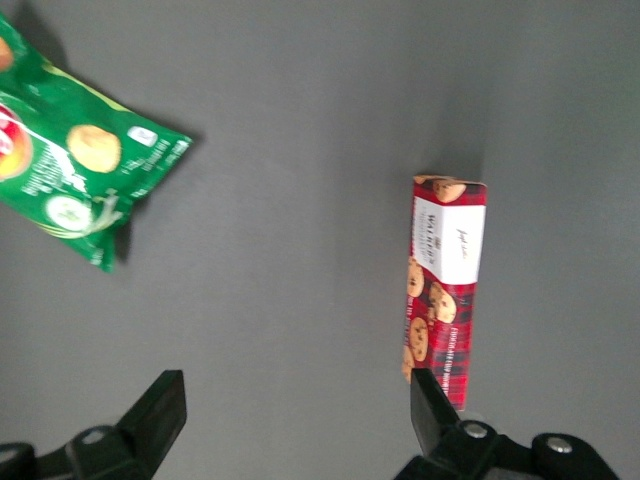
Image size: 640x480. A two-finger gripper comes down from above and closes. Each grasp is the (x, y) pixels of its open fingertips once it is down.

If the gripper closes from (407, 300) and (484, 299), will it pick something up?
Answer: Yes

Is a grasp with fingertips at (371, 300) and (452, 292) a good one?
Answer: No

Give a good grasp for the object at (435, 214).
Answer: [[406, 306], [485, 299]]

